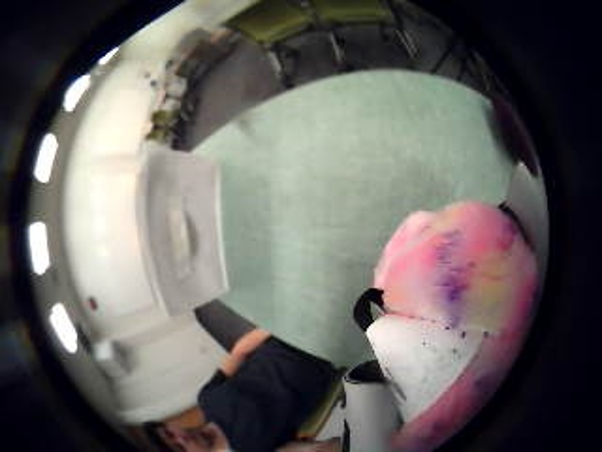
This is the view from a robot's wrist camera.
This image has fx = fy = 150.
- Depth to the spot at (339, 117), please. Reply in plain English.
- The range from the camera to the spot at (339, 117) is 5.9 inches.
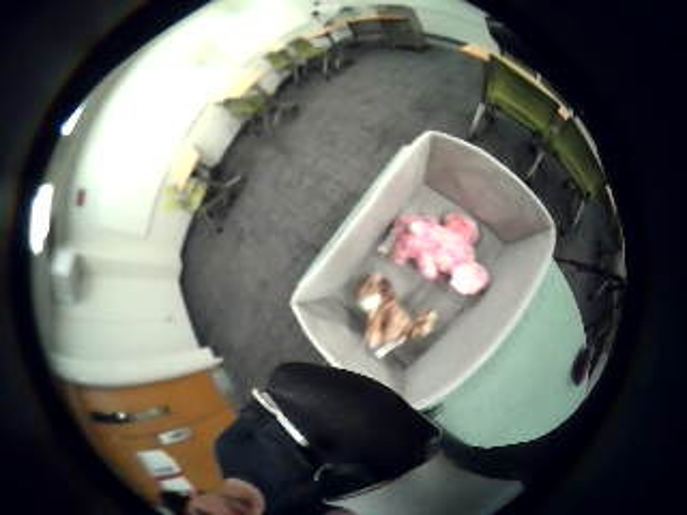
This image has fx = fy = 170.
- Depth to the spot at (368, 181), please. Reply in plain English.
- The range from the camera to the spot at (368, 181) is 43.6 inches.
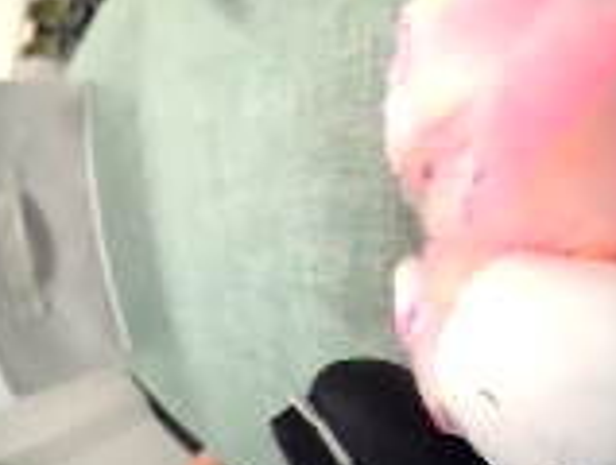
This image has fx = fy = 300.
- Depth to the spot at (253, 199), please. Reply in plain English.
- The range from the camera to the spot at (253, 199) is 5.2 inches.
